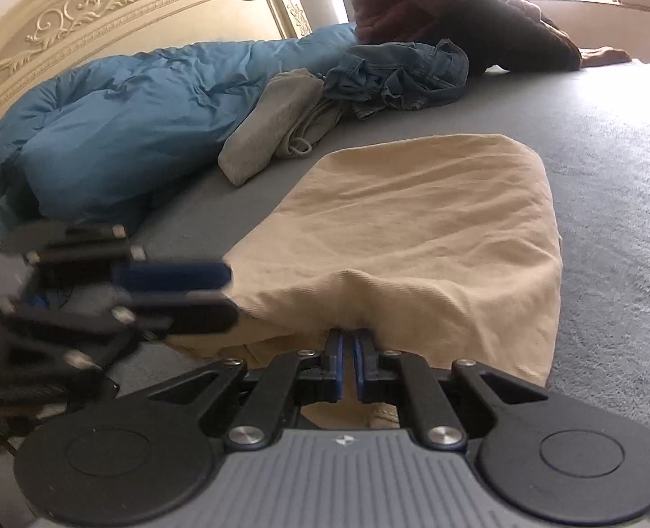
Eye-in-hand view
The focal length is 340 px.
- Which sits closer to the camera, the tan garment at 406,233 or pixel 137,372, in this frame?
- The tan garment at 406,233 is nearer the lens.
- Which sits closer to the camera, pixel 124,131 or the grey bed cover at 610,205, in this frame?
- The grey bed cover at 610,205 is nearer the lens.
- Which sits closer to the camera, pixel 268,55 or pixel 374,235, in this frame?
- Pixel 374,235 is nearer the lens.
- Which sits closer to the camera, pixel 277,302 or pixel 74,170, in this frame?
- Pixel 277,302 is nearer the lens.
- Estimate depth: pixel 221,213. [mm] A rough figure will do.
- Somewhere near 511 mm.
